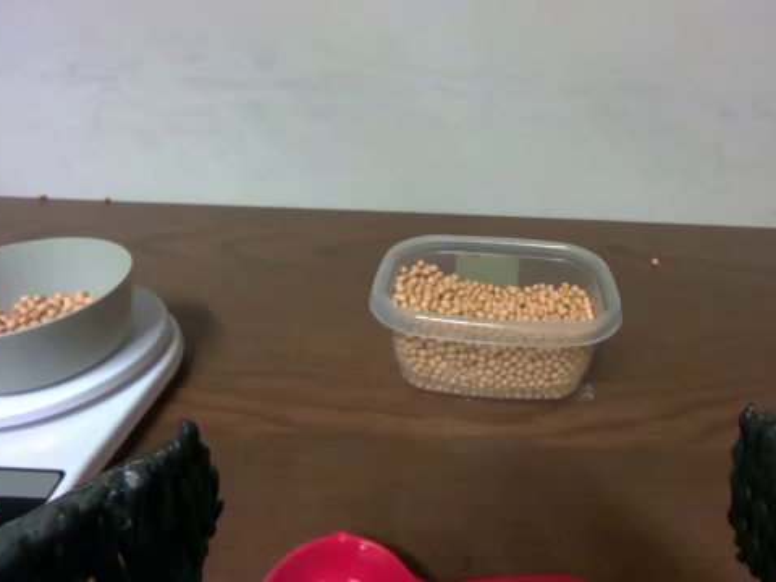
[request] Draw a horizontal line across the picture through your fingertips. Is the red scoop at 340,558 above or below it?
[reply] below
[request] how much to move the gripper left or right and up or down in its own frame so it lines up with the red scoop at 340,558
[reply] 2.1 inches to the left; 5.0 inches down
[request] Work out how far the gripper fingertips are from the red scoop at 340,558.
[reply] approx. 6.4 inches
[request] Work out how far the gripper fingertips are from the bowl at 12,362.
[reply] approx. 11.5 inches
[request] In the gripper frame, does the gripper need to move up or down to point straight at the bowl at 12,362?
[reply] down
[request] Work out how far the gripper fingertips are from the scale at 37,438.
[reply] approx. 11.9 inches
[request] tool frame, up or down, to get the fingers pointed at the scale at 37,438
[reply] down
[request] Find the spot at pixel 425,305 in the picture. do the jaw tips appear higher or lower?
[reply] lower
